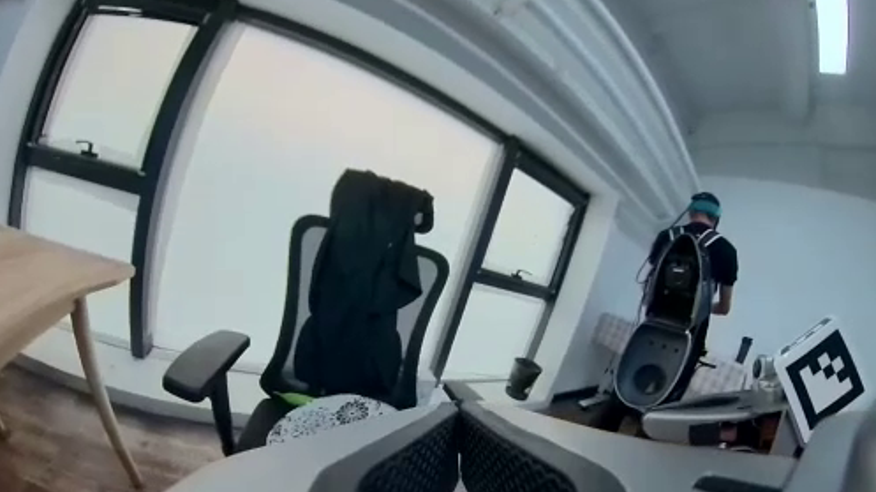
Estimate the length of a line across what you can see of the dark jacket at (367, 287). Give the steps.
Physical span ≈ 32.8 cm
Endpoints: (312, 282), (419, 292)
Apparent span = √((419 - 312)² + (292 - 282)²) = 107 px
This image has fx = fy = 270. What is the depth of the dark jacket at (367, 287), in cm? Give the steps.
Distance from the camera = focal length × physical span / apparent span = 270 × 32.8 / 107 = 82.8 cm
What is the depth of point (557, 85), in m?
1.210
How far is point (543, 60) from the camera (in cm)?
107.3
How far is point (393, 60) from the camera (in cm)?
109.4
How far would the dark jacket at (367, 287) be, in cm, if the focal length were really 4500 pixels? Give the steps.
Distance from the camera = focal length × physical span / apparent span = 4500 × 32.8 / 107 = 1379.4 cm
